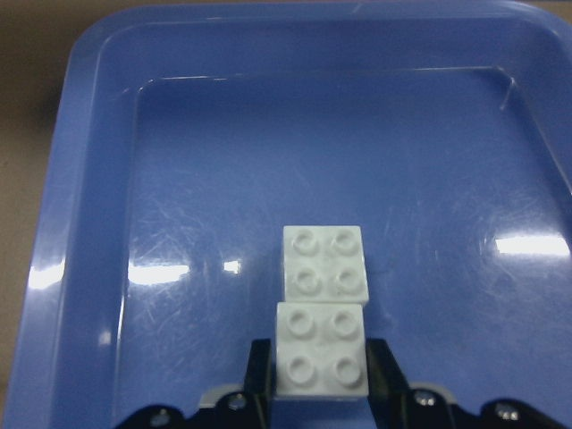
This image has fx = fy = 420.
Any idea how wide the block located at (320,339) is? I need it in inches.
approximately 1.2 in

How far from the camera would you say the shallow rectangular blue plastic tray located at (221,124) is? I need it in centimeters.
approximately 22.0 cm

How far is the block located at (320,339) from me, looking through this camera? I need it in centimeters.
approximately 14.7 cm

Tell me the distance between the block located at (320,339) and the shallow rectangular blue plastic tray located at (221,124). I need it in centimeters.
approximately 12.6 cm

